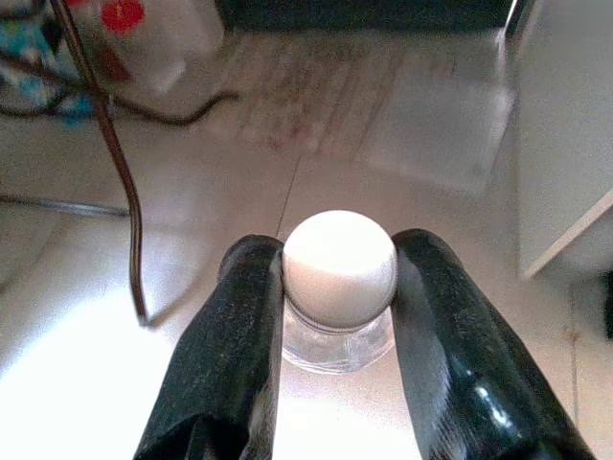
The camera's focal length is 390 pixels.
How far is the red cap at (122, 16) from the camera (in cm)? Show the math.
Real size: about 9.8 cm
Edges: (102, 16), (143, 16)
Size in pixels = 143 - 102 = 41 px
Distance from the camera = focal length * real size / size in pixels = 390 * 9.8 / 41 = 93.2 cm
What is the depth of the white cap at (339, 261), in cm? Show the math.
Real size: about 2.8 cm
Edges: (339, 211), (339, 330)
Size in pixels = 330 - 211 = 119 px
Distance from the camera = focal length * real size / size in pixels = 390 * 2.8 / 119 = 9.2 cm
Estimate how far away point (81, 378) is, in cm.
81.0
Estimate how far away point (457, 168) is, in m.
0.867
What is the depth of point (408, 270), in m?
0.081
